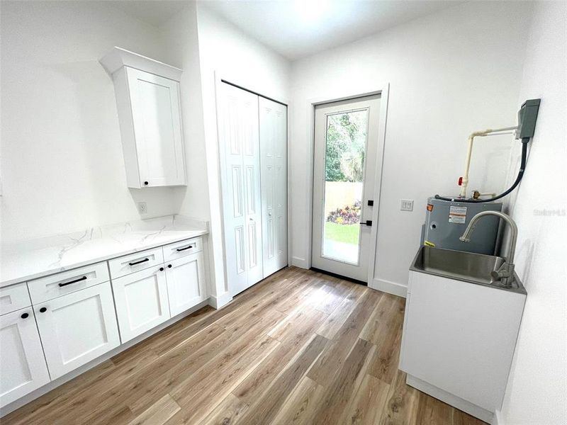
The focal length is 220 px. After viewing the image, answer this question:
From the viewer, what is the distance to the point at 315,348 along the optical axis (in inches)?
72.2

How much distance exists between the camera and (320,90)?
270 centimetres

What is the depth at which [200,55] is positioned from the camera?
1.91 meters

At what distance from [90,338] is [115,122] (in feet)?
5.81

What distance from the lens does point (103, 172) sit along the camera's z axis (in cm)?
200

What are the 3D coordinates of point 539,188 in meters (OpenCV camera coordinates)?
(1.28, -0.12, 1.12)

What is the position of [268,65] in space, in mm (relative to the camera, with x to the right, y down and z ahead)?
(-167, -1688, 2576)

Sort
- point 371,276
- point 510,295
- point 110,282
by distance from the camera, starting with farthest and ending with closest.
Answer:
1. point 371,276
2. point 110,282
3. point 510,295

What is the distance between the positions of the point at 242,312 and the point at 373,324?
1.27 metres

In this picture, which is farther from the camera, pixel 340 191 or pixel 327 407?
pixel 340 191

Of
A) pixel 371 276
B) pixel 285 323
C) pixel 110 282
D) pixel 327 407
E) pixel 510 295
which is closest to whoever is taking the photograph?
pixel 510 295

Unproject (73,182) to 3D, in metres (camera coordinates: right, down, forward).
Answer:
(-1.73, -0.25, 1.85)

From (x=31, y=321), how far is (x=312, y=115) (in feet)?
9.91

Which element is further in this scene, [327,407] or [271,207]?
[271,207]

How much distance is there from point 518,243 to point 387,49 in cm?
206

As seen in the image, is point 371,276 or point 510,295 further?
point 371,276

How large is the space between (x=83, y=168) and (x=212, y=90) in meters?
1.28

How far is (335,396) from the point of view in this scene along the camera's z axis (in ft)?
4.74

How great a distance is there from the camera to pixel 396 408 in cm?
137

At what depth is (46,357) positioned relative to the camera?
141 cm

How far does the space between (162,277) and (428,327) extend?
6.58 feet

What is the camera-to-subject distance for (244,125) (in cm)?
239

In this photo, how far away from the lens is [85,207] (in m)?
1.92
